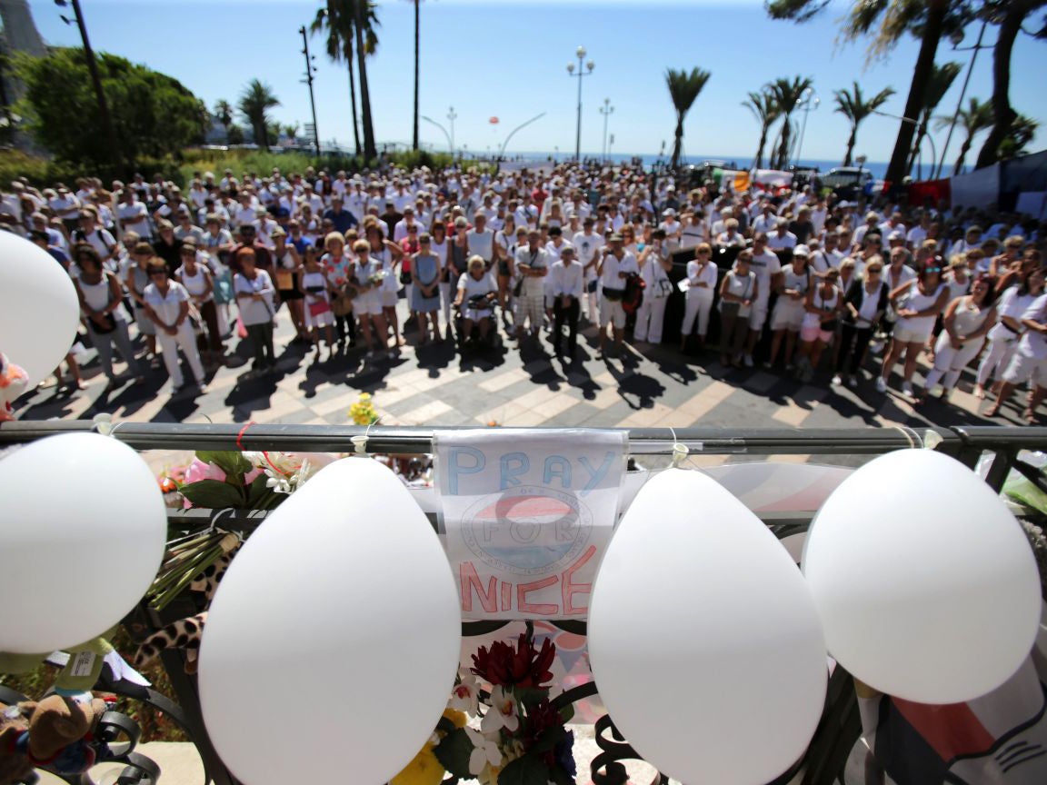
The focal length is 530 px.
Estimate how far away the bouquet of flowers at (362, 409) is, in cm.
353.1
